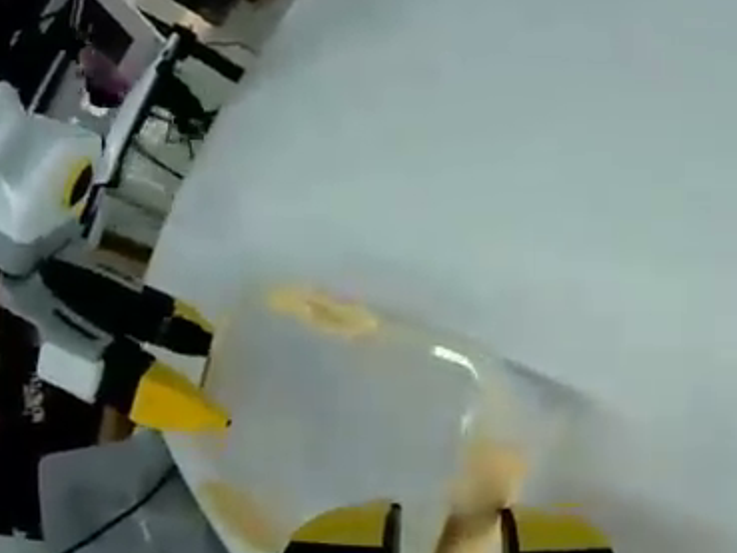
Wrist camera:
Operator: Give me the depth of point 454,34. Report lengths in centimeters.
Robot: Roughly 30.4cm.
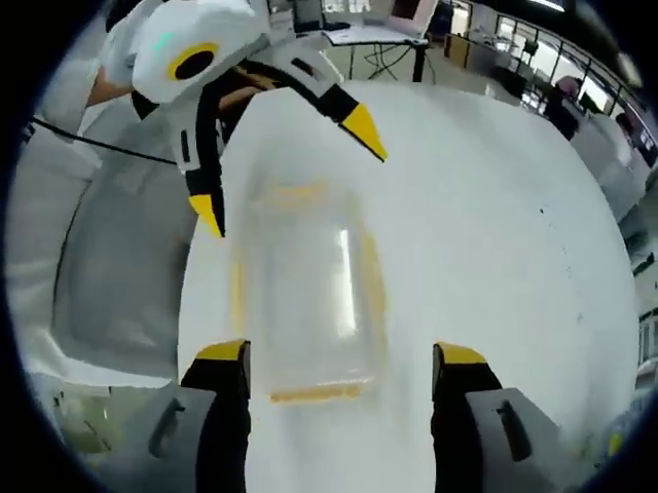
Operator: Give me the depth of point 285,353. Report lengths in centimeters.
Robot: Roughly 19.9cm.
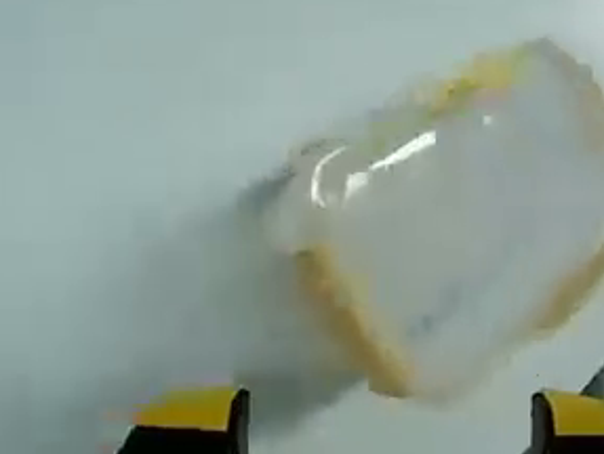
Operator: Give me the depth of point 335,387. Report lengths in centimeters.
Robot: Roughly 21.3cm.
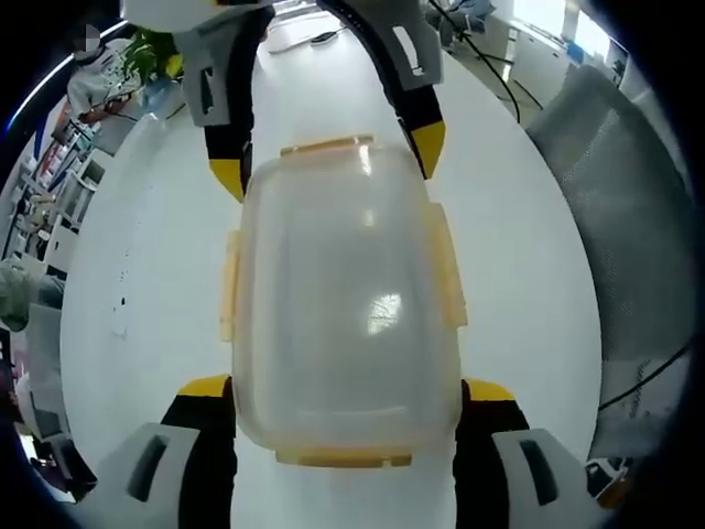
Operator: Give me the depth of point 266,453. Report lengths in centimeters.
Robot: Roughly 14.0cm.
